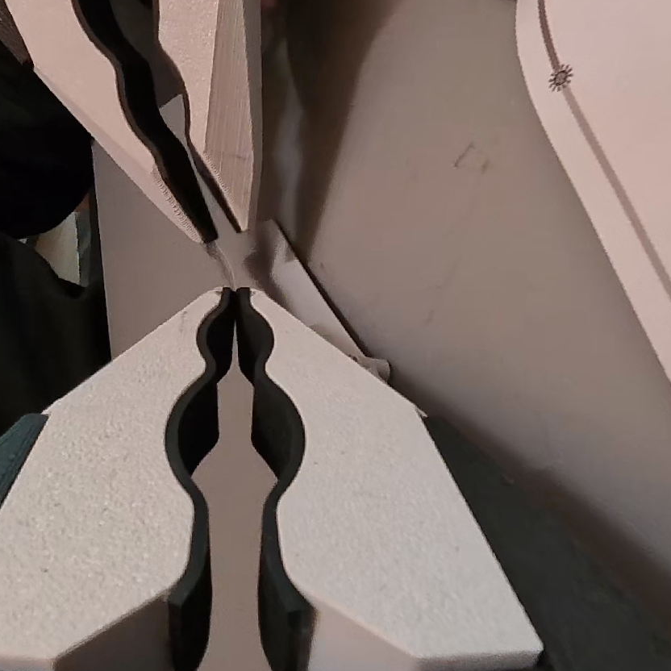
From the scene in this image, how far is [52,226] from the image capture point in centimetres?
44.0

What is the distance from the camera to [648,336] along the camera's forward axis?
0.11 metres

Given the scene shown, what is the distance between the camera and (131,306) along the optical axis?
30.2 cm

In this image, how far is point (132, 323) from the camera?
0.30 metres

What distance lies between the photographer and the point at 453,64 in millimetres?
153

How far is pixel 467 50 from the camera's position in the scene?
0.15 meters
